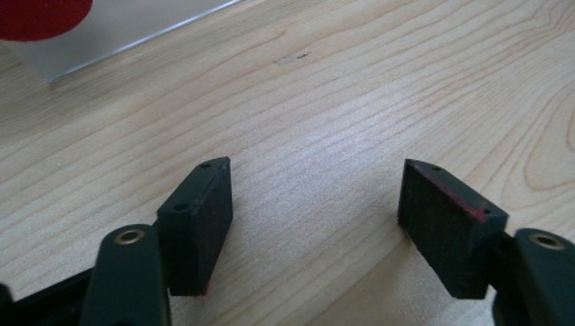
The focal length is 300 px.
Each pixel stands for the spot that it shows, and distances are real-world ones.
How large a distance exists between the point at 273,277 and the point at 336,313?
0.029 m

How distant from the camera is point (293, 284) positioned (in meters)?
0.121

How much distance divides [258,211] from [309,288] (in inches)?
1.53

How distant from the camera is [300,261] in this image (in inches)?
4.94

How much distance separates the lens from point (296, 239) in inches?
5.12

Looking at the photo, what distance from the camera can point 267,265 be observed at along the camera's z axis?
12.4cm

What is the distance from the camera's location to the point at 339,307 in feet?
0.386

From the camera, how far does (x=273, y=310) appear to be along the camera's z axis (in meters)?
0.116

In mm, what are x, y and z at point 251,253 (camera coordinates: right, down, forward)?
(-15, 37, 121)

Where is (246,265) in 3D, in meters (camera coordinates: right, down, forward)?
(-0.017, 0.041, 0.119)

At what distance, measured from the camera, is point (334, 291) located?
120mm

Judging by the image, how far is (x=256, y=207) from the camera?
0.132 meters

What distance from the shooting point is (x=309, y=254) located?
5.00 inches

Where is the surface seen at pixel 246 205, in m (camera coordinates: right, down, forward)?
(-0.018, 0.019, 0.129)
